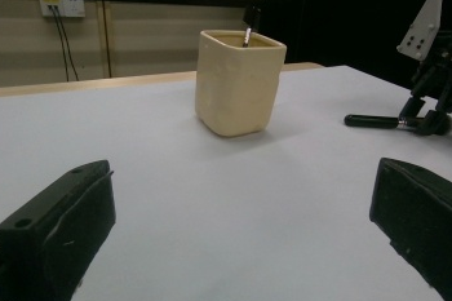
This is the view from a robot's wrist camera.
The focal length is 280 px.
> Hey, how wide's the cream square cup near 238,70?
97 mm
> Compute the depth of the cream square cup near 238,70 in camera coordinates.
290 mm
